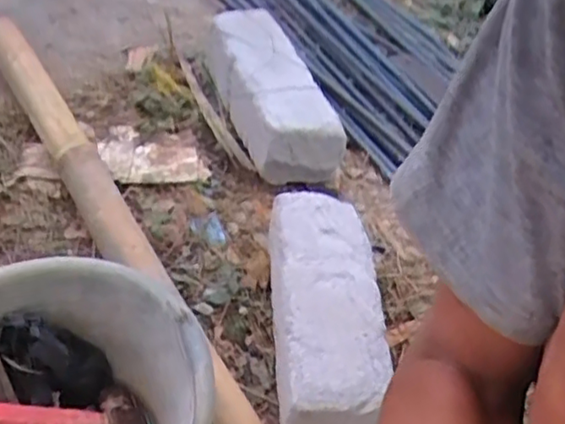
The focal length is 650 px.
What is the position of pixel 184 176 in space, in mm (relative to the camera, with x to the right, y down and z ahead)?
(-133, -47, 882)

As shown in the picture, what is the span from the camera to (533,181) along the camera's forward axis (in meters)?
0.287

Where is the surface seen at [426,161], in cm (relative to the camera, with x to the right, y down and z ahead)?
(7.6, -2.7, 34.7)

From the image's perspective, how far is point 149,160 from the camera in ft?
2.954

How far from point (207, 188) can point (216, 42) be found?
235mm

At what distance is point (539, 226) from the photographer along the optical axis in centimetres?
29.1

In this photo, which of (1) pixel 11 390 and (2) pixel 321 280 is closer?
(1) pixel 11 390

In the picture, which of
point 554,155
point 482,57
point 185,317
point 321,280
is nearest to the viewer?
point 554,155

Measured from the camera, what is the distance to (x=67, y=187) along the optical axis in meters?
0.845

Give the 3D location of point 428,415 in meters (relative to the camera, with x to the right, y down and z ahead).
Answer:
(0.077, 0.107, 0.345)

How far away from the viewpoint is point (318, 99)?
828 millimetres

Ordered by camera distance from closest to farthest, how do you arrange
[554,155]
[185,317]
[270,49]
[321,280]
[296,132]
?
[554,155]
[185,317]
[321,280]
[296,132]
[270,49]

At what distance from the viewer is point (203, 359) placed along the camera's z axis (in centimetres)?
52.8

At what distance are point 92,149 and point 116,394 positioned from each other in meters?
0.372

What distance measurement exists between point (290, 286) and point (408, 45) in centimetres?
69.4

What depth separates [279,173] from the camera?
0.856 metres

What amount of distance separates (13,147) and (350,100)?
1.692 ft

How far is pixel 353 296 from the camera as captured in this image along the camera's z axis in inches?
25.92

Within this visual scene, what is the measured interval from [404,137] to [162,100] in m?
0.373

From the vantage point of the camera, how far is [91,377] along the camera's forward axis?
619 millimetres

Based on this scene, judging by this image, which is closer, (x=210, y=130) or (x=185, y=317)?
(x=185, y=317)
